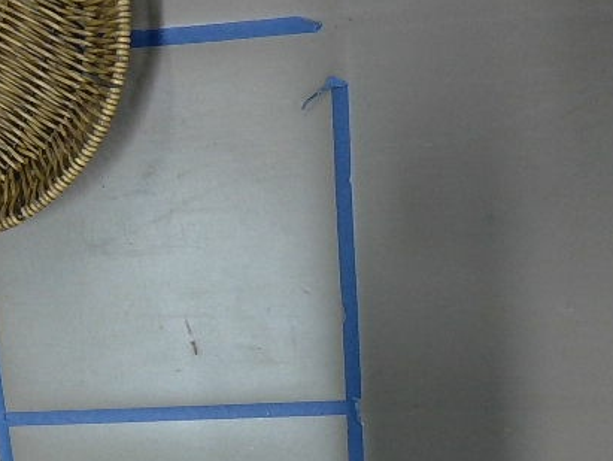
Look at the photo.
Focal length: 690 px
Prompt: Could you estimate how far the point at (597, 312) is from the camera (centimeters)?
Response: Roughly 42.5 cm.

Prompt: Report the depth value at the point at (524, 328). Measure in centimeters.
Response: Maybe 42.8 cm.

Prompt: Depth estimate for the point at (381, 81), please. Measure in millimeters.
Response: 413 mm.

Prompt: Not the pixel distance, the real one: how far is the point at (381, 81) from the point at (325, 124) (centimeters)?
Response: That's roughly 4.1 cm.

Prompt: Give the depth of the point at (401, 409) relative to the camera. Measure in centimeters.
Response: It's roughly 43.7 cm from the lens.

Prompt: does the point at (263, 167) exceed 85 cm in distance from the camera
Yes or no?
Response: No.

